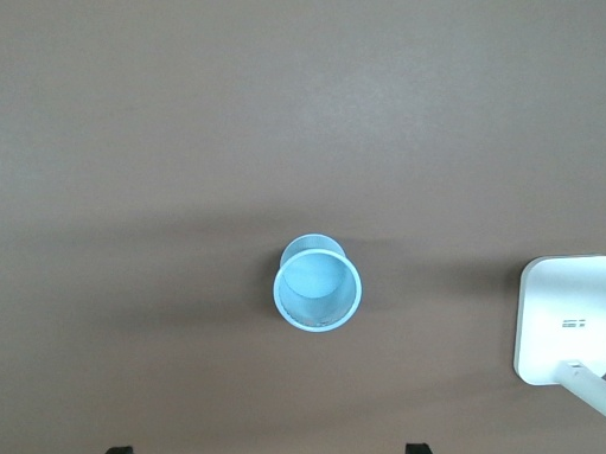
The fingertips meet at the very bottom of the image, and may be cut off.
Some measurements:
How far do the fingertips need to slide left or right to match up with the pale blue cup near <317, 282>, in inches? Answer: Something like 1.3 inches to the right.
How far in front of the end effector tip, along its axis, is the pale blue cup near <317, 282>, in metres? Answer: 0.398 metres from the fingertips.
